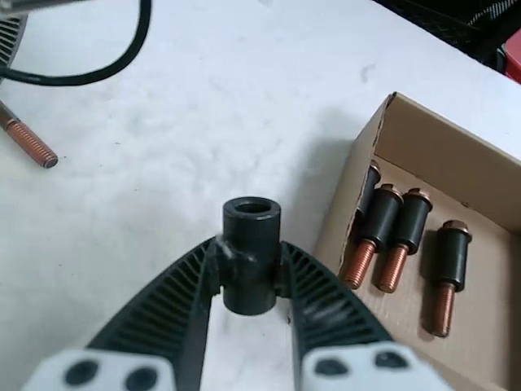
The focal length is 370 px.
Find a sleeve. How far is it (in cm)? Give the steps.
Position in the image: (251, 244)
Endpoints: (248, 196), (250, 315)
Apparent size = √((250 - 248)² + (315 - 196)²) = 119 px
Real size ≈ 4.4 cm
Depth = focal length × real size / apparent size = 370 × 4.4 / 119 = 13.7 cm
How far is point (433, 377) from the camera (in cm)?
7.2
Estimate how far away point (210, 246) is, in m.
0.131
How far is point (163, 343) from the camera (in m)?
0.085
